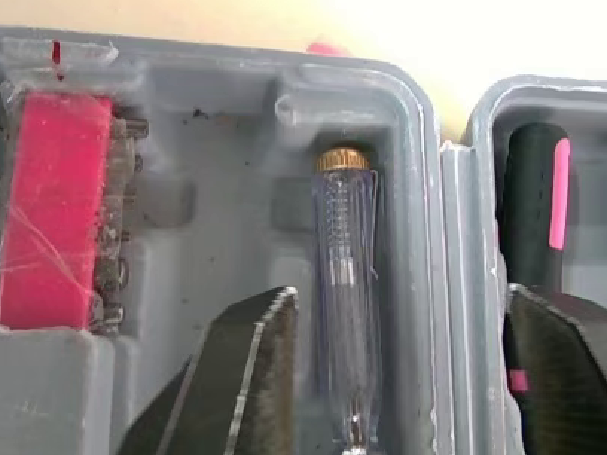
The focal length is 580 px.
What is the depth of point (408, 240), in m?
0.116
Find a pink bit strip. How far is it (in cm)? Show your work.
Position in the image: (563, 150)
Edge pixels: (556, 249), (563, 139)
Size in the image = √((563 − 556)² + (249 − 139)²) = 110 px
True size ≈ 2.4 cm
Distance = focal length × true size ÷ size in the image = 580 × 2.4 ÷ 110 = 12.7 cm
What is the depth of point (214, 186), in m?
0.124
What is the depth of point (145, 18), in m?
0.133
